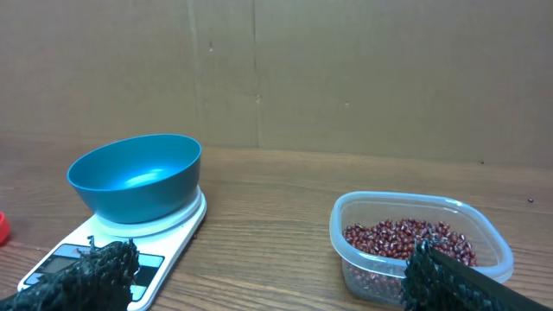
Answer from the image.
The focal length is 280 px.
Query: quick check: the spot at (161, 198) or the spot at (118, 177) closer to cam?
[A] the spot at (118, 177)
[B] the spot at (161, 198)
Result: [B] the spot at (161, 198)
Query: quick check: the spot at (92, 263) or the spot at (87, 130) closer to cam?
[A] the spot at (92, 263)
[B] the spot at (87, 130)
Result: [A] the spot at (92, 263)
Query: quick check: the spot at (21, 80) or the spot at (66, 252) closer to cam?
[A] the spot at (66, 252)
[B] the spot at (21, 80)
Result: [A] the spot at (66, 252)
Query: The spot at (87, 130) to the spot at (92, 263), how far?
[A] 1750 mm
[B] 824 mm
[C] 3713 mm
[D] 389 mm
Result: [B] 824 mm
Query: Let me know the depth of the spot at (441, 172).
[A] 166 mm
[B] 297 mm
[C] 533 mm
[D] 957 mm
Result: [C] 533 mm
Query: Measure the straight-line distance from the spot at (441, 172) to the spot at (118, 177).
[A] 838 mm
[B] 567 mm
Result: [B] 567 mm
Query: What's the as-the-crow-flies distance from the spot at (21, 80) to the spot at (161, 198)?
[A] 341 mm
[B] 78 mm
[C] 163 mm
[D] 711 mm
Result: [D] 711 mm
